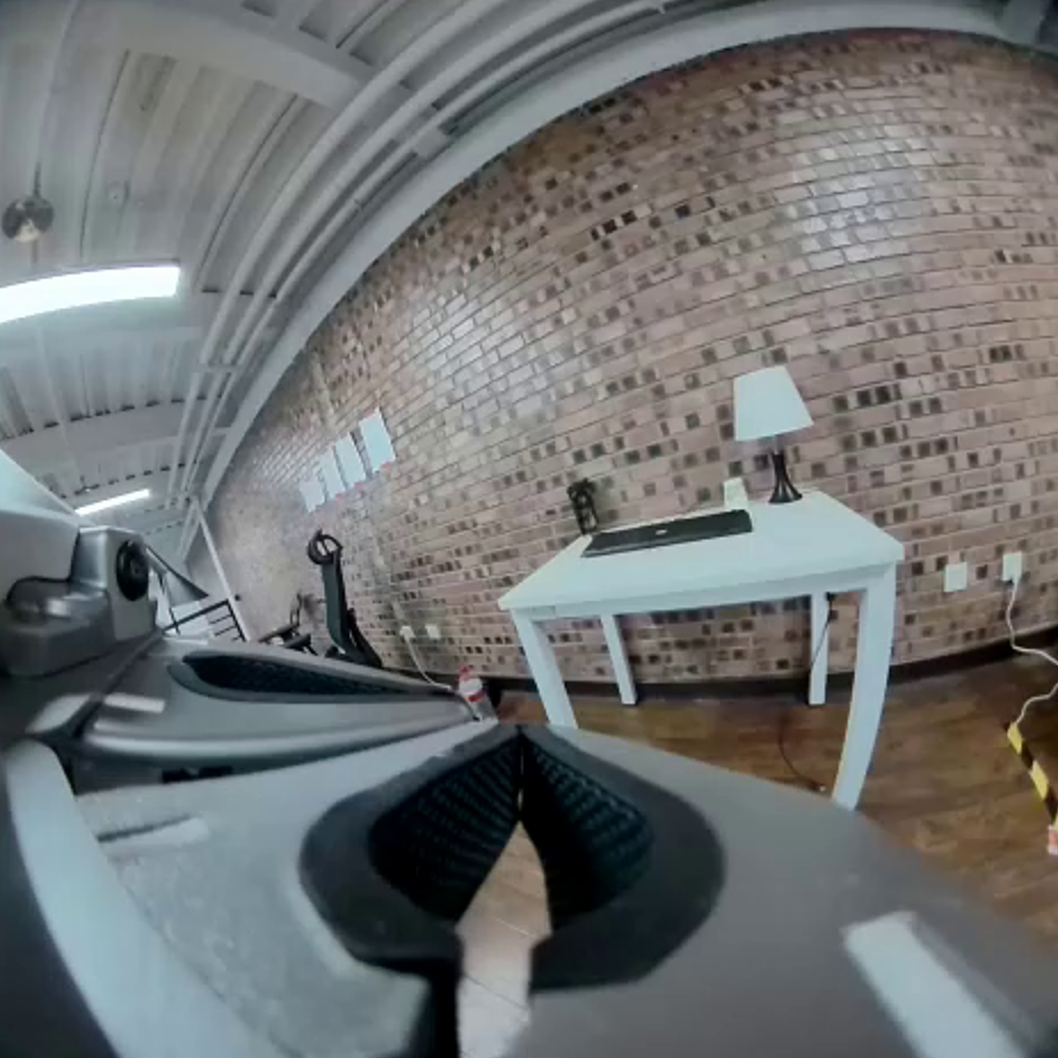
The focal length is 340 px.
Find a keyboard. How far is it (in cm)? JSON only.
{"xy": [668, 531], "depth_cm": 86.0}
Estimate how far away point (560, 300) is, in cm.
107.5
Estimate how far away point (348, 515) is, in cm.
209.1
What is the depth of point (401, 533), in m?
1.870
